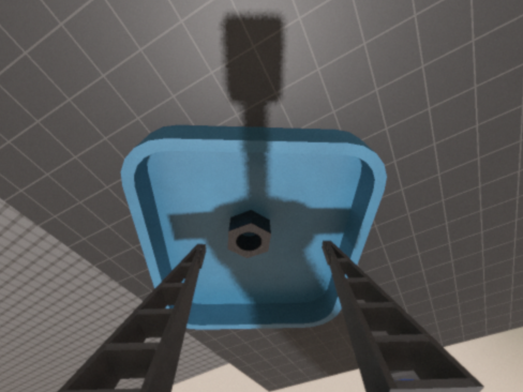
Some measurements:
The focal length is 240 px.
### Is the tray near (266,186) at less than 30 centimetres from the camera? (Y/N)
Y.

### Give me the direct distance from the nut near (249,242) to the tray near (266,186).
About 5.2 centimetres apart.

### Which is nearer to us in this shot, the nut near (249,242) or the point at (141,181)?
The point at (141,181) is the nearer one.

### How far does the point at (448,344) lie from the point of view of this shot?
About 33.5 centimetres.

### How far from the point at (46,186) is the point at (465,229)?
I'd say 34.3 centimetres.

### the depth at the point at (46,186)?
Around 17.6 centimetres.

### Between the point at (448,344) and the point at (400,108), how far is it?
Straight line: 35.8 centimetres.

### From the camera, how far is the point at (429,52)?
The depth is 13.4 centimetres.

